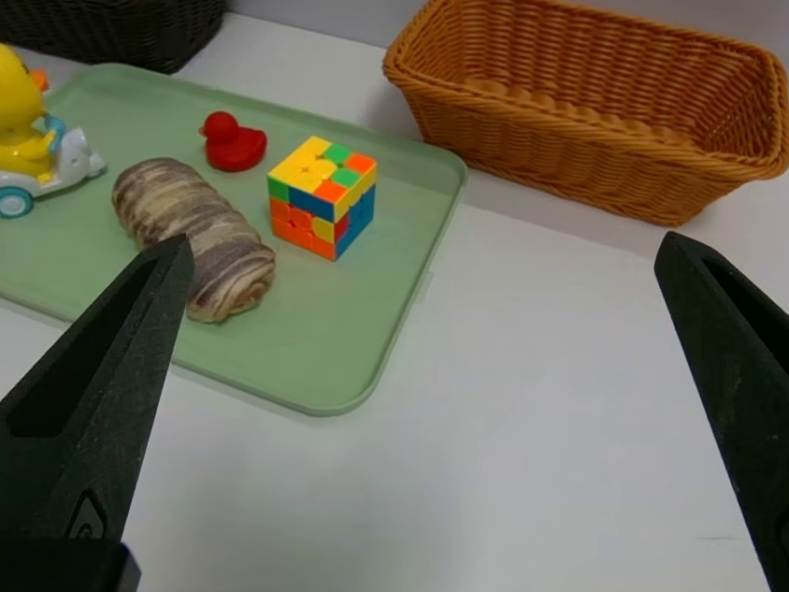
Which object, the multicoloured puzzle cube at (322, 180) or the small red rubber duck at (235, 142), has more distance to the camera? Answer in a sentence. Of the pair the multicoloured puzzle cube at (322, 180) and the small red rubber duck at (235, 142), the one farther out is the small red rubber duck.
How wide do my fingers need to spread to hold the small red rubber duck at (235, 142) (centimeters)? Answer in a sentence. The span of the small red rubber duck at (235, 142) from edge to edge is 5.1 cm.
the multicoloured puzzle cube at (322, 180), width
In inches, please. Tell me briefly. The multicoloured puzzle cube at (322, 180) measures 3.3 in across.
